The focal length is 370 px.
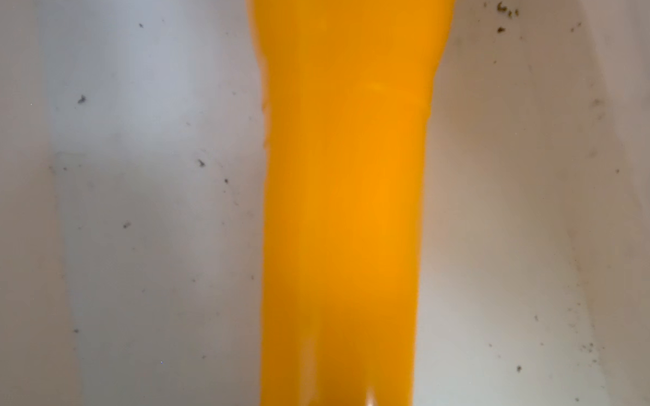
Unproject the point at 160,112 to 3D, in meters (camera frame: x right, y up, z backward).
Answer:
(-0.050, 0.025, -0.115)

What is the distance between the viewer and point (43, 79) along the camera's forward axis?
0.369ft

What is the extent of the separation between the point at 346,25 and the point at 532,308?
0.112m

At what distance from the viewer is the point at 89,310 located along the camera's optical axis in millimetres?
107

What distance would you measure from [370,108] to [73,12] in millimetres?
102

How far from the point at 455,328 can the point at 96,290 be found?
0.116 meters

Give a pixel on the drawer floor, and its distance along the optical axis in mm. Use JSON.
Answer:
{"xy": [162, 206], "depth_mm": 111}

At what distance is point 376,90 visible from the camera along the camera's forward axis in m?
0.070

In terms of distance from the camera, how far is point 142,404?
0.359ft

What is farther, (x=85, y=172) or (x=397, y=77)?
(x=85, y=172)

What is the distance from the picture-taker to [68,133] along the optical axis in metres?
0.111

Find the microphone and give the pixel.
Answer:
(340, 206)

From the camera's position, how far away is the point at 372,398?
0.065 meters

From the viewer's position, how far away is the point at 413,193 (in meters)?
0.073

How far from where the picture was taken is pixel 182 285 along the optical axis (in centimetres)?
11.0

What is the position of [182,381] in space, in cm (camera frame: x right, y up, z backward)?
(-4.4, -5.3, -11.0)

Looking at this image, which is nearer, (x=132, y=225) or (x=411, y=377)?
(x=411, y=377)

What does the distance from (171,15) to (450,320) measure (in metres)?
0.129
